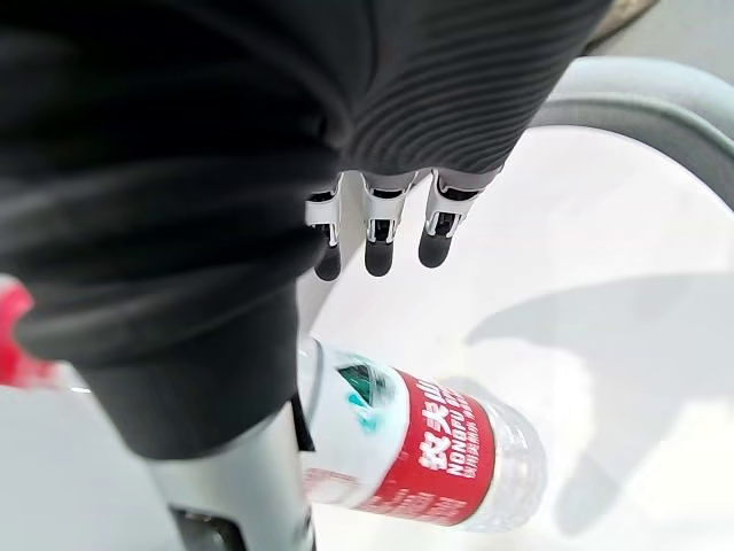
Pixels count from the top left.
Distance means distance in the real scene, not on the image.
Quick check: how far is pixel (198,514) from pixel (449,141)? Close to 3.6 inches.
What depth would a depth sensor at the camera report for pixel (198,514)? Maybe 2.7 inches.
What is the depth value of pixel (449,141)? Estimated at 2.9 inches.
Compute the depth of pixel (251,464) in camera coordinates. 2.7 inches.
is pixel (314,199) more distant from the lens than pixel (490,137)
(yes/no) yes
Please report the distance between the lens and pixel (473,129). I'd say 2.7 inches.
